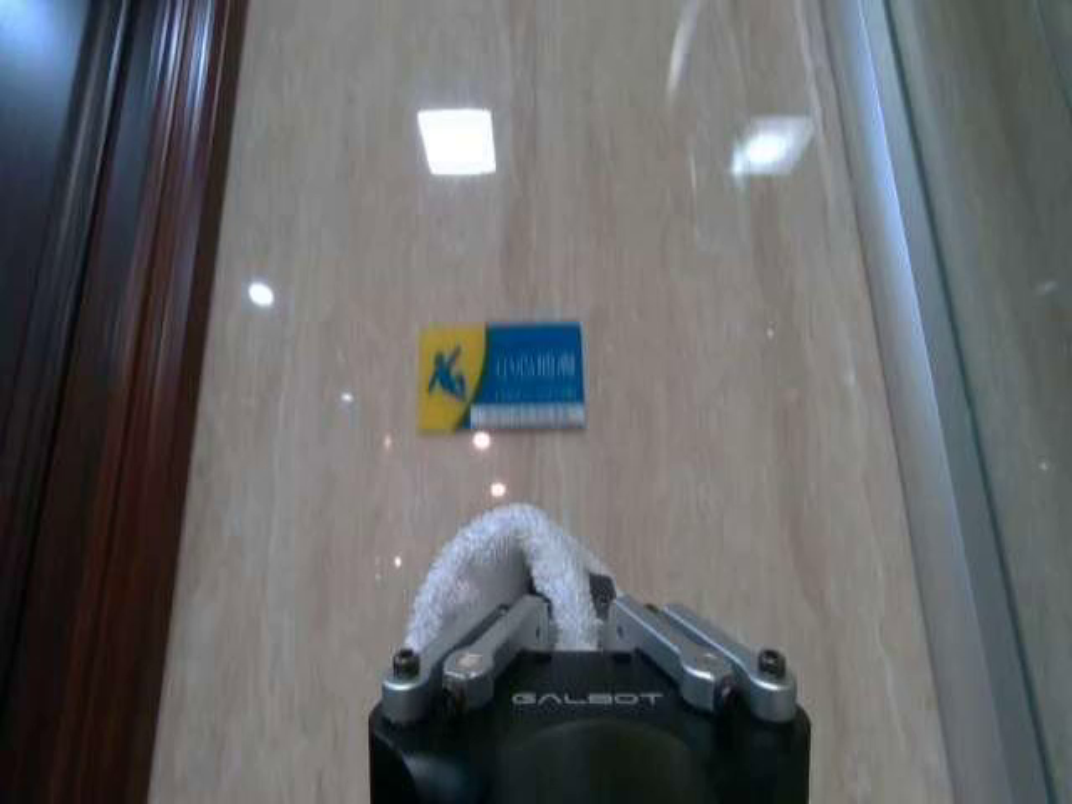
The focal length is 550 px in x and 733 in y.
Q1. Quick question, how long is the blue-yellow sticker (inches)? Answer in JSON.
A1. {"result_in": 4.8}

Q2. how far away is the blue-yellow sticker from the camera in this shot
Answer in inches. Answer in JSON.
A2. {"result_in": 16.2}

